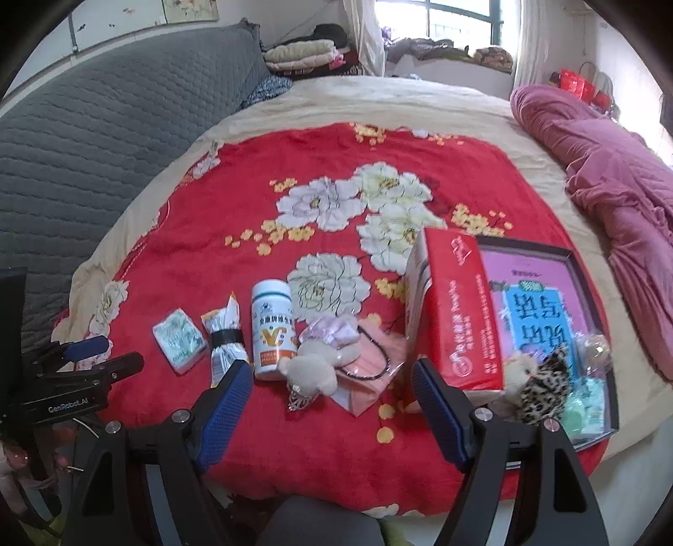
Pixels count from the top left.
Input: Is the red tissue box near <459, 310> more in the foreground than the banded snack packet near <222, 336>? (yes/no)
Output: yes
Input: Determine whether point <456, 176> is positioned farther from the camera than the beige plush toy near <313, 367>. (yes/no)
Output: yes
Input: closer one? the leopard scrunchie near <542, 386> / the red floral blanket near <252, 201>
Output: Going with the leopard scrunchie.
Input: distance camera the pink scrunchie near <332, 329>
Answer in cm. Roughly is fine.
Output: The camera is 25 cm from the pink scrunchie near <332, 329>.
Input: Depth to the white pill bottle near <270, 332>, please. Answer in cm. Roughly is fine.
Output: Maybe 26 cm.
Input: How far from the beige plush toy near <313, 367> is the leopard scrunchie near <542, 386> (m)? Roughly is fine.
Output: I get 0.21 m.
